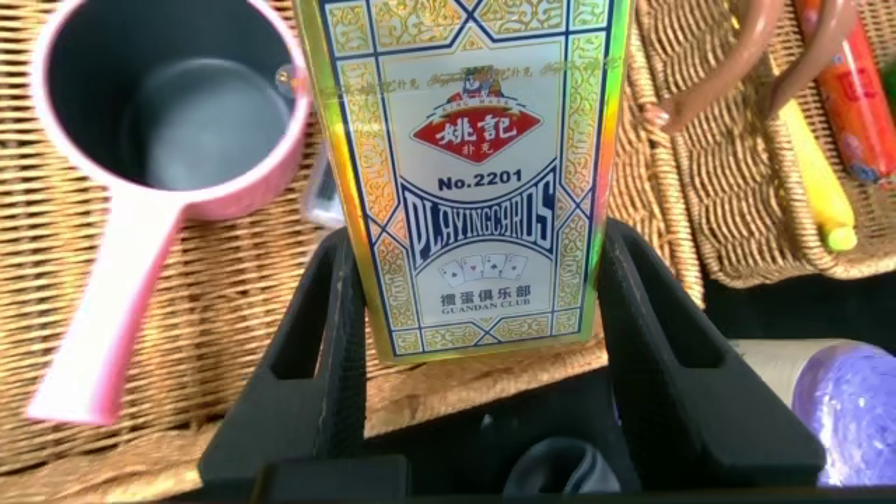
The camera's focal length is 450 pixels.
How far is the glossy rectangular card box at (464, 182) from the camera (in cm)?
9.3
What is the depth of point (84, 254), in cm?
19.6
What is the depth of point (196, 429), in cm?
19.5
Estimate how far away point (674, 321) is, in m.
0.091
